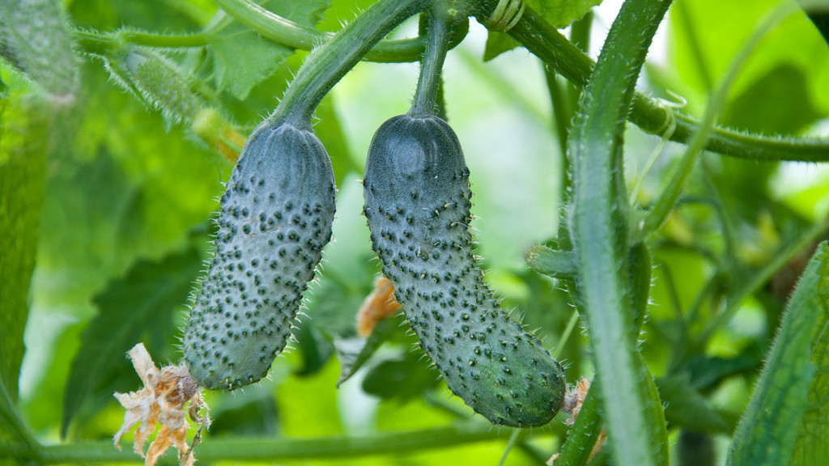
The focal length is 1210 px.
### how long the cucumber stem near [431, 65] in real life
(Unit: cm)
3 cm.

### Give me the longest visible dimension of the green cucumber near [450, 276]. (Unit: cm)
8 cm.

### Do you know how wide the dried flower remnant near [377, 307] is in cm?
1 cm.

### Measure the dried flower remnant near [377, 307] for me, longest side. (Unit: cm)
2 cm.

